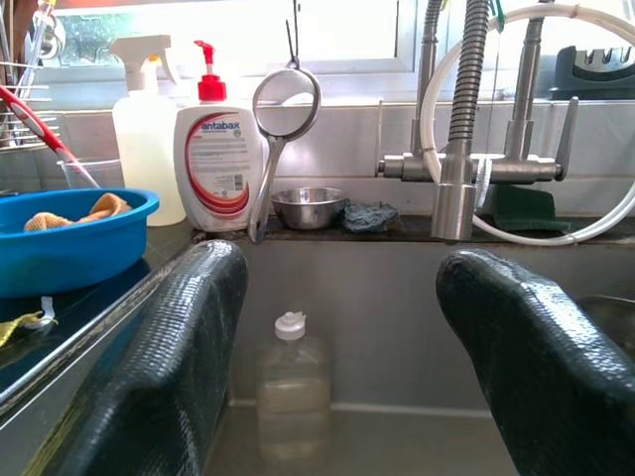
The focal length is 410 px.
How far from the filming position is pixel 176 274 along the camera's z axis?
76 millimetres

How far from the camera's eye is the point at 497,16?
353 millimetres

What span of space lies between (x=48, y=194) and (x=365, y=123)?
32.7cm

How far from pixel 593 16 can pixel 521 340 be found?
398mm

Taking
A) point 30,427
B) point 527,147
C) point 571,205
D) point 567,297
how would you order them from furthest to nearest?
point 571,205, point 527,147, point 30,427, point 567,297

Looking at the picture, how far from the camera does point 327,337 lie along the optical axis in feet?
1.502

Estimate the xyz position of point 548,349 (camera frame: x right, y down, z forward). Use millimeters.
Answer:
(35, 18, 61)

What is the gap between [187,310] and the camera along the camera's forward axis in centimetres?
6.5

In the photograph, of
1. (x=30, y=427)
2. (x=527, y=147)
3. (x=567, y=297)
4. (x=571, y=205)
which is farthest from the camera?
(x=571, y=205)

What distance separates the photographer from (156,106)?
1.350ft

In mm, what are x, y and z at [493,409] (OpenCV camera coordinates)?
(34, 34, 77)

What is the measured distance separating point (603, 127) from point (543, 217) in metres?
0.117

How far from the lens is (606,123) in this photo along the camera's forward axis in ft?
1.370

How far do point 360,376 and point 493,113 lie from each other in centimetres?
33.0

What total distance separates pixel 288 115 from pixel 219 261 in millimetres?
369

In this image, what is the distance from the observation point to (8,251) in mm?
250

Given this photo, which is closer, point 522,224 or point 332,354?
point 522,224

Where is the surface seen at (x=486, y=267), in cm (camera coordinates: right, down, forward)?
(3.5, 0.7, 8.4)

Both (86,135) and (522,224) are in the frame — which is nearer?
(522,224)

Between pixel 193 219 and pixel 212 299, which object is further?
pixel 193 219

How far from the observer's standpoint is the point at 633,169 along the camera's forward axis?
0.425m

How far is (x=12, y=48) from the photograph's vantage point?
392 millimetres

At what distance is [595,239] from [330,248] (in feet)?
0.878
